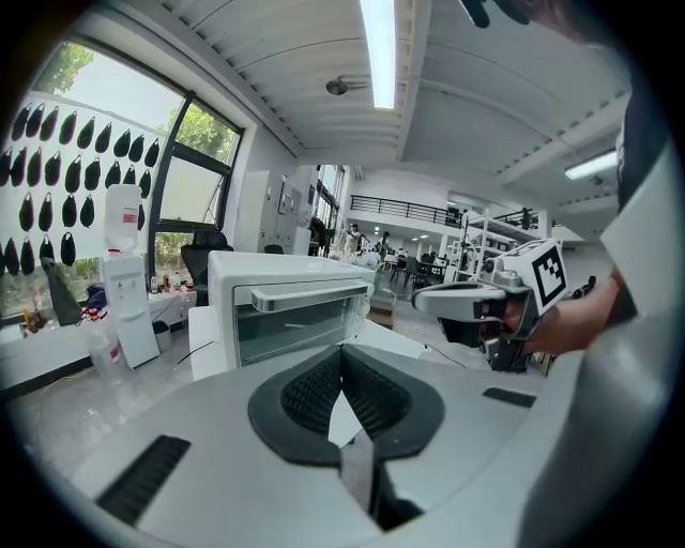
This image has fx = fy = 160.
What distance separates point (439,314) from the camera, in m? 0.16
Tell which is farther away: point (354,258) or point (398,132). point (398,132)
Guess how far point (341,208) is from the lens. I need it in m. 4.89
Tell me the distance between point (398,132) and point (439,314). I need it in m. 2.77
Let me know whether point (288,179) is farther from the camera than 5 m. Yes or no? no
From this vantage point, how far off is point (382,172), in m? 4.74
